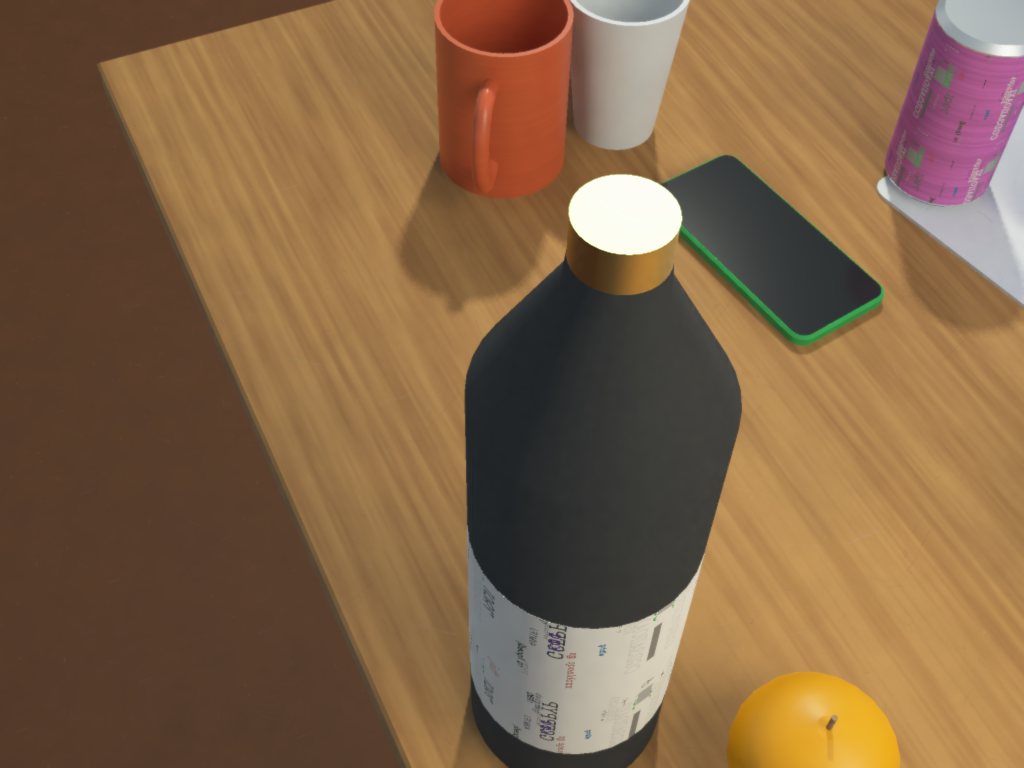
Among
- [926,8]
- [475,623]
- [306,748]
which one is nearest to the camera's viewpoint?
[475,623]

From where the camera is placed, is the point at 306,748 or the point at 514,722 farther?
the point at 306,748

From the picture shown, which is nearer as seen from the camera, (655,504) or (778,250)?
(655,504)

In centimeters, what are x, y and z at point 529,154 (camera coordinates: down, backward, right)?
(-14.0, -75.4, 1.1)

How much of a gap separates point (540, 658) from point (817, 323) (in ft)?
1.088

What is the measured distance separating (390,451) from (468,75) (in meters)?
0.222

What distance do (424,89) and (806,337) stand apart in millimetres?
317

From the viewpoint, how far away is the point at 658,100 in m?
0.787

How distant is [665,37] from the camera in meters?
0.735

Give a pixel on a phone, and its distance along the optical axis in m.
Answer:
[770,251], 0.742 m

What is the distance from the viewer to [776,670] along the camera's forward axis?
586 millimetres

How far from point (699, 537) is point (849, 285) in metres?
0.361

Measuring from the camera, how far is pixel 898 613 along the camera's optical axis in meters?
0.606

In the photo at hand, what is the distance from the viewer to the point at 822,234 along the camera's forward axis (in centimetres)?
75.2

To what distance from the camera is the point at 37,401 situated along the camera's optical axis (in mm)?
1838

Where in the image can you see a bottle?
[591,487]

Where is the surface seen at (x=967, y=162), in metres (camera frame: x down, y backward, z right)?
(-0.133, -0.742, 0.273)

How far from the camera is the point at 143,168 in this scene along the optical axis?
791 mm

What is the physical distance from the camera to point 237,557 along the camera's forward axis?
168.4 cm
